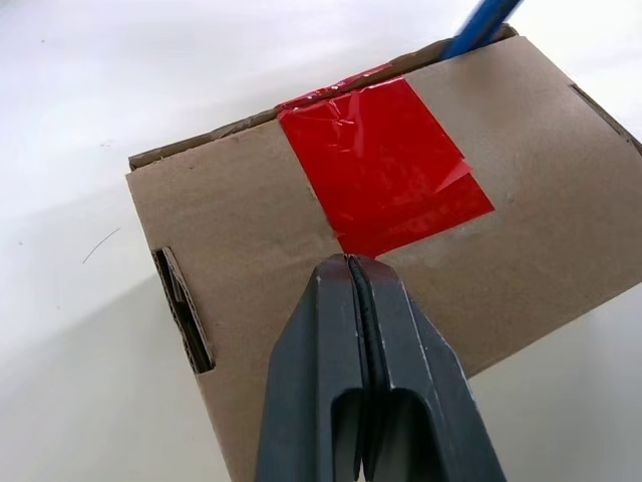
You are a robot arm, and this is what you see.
Compute the depth of the bright red rectangular tape located at (381, 166) in camera coordinates.
Options: 19.1 centimetres | 11.6 centimetres | 31.5 centimetres
11.6 centimetres
What depth would a depth sensor at the camera report for the spot at pixel (559, 308)?
Options: 9.7 centimetres | 5.0 centimetres | 18.9 centimetres | 36.8 centimetres
9.7 centimetres
From the camera's point of view, how much farther is the spot at pixel (315, 167) than the spot at pixel (342, 306)?
Options: 7.4 centimetres | 4.7 centimetres
4.7 centimetres
How far is the spot at pixel (355, 101) from me, looking through this camera?
Options: 75.8 centimetres | 12.6 centimetres | 22.9 centimetres | 41.7 centimetres
12.6 centimetres
How far apart are the spot at pixel (559, 308) and the spot at pixel (216, 308) in real space, point to point?
Options: 4.0 centimetres | 5.8 centimetres | 8.5 centimetres | 2.7 centimetres
8.5 centimetres
